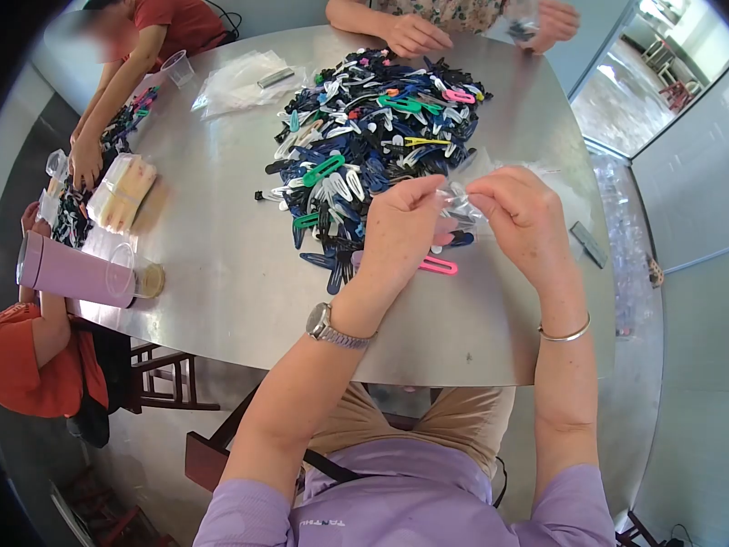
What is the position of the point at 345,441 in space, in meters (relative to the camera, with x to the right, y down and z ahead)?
(-0.039, 0.288, 0.417)

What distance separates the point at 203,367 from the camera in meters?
1.110

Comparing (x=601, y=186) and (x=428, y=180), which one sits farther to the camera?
(x=601, y=186)

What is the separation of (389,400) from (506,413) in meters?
0.650

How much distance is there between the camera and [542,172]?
0.317 m

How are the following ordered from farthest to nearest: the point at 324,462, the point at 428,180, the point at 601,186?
the point at 601,186, the point at 324,462, the point at 428,180

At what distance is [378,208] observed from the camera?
0.787 ft

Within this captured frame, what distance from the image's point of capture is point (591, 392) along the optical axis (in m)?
0.201

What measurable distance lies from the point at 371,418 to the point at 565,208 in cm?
47.1

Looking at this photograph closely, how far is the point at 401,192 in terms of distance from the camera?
24.1 centimetres

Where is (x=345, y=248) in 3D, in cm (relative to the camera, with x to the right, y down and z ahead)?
(-2.2, -2.8, 31.2)

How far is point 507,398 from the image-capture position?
1.398ft

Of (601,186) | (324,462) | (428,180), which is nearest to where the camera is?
(428,180)

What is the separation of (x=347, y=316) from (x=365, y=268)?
4.3cm

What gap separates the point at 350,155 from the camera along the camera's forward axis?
332 millimetres

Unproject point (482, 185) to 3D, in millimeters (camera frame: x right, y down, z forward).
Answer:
(99, -76, 215)

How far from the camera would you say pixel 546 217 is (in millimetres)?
179

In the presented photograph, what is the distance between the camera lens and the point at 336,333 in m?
0.233

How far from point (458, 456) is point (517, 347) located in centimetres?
19.8

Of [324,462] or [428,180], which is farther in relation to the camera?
[324,462]

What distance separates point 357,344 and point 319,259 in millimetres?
117

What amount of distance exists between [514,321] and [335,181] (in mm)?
298
